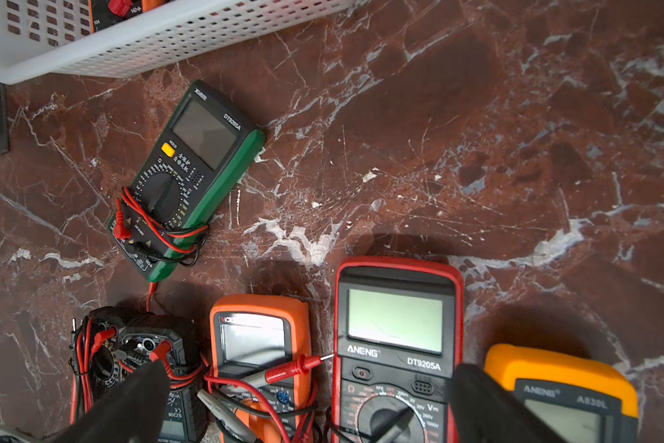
With the origin at the red-and-black multimeter @ 397,308 and x increasing to the left in the image, is the green multimeter @ 210,142's x coordinate negative or positive?
a) positive
b) negative
a) positive
If this photo were mirrored horizontally, would the orange multimeter @ 260,325 appear to the right or left of the red-and-black multimeter @ 397,308?
a) left
b) right
b) right
Treating the picture as a map oriented with south at the top, which is further south: the green multimeter @ 210,142 or the red-and-black multimeter @ 397,308?
a) the red-and-black multimeter
b) the green multimeter
b) the green multimeter
